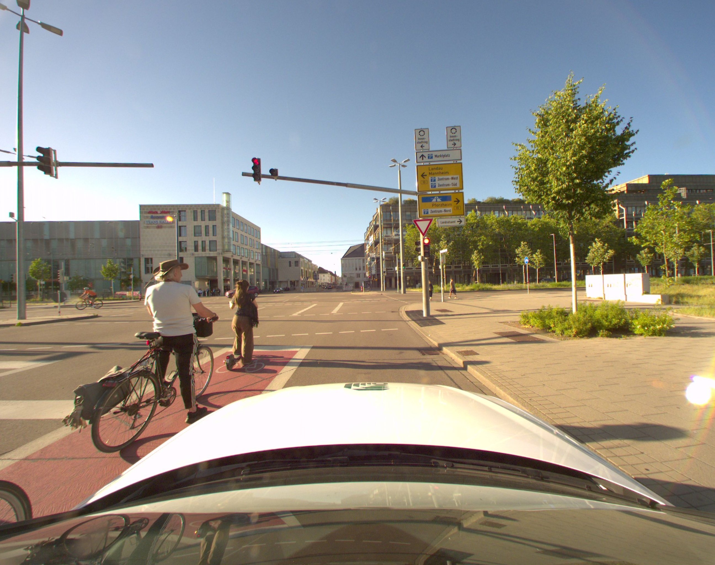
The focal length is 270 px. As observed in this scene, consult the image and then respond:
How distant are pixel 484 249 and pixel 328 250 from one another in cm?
3572

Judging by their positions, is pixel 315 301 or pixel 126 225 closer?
pixel 315 301

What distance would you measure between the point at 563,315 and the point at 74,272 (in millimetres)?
81051

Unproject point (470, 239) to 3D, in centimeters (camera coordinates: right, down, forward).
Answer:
(2318, -876, 5766)

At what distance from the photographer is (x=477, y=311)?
39.0 ft

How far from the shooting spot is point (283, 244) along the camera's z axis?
3386cm

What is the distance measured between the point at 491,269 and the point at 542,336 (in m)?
68.1

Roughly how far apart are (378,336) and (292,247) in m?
31.7

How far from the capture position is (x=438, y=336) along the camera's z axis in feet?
23.2

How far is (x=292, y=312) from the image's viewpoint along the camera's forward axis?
14.0 meters

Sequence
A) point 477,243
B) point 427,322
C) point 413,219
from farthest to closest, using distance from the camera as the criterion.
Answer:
point 477,243 → point 413,219 → point 427,322

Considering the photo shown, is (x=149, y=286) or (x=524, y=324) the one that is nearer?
(x=149, y=286)

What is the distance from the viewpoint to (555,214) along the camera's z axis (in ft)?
24.5

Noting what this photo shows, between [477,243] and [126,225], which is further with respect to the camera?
[126,225]

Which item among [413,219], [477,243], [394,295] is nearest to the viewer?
[413,219]

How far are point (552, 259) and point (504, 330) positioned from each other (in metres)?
65.5

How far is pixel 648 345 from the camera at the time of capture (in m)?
5.05

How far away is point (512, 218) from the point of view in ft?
195

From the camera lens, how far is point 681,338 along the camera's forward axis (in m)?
5.49

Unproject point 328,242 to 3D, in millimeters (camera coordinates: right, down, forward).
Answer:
(-4328, -4892, 34360)

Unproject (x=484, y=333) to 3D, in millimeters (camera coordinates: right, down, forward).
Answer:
(3238, 1378, 7098)

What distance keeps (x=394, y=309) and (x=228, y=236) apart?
196 feet

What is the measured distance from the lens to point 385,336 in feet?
24.0
